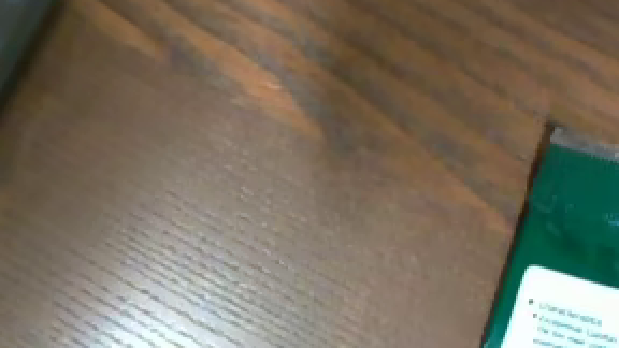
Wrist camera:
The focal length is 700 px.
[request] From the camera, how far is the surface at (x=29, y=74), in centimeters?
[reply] In this image, the depth of the surface at (x=29, y=74) is roughly 23.6 centimetres.
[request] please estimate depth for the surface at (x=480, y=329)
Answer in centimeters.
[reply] Seen from the camera, the surface at (x=480, y=329) lies at a depth of 23.2 centimetres.
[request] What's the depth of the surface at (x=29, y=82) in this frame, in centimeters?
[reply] The surface at (x=29, y=82) lies at roughly 23.6 centimetres from the camera.
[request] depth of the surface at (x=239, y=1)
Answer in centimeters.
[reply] From where the picture was taken, the surface at (x=239, y=1) is about 23.4 centimetres away.
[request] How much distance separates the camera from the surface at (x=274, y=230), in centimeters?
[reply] Along the camera's viewing axis, the surface at (x=274, y=230) is 23.4 centimetres out.
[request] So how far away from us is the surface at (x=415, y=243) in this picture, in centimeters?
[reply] The camera sees the surface at (x=415, y=243) at a depth of 23.3 centimetres.
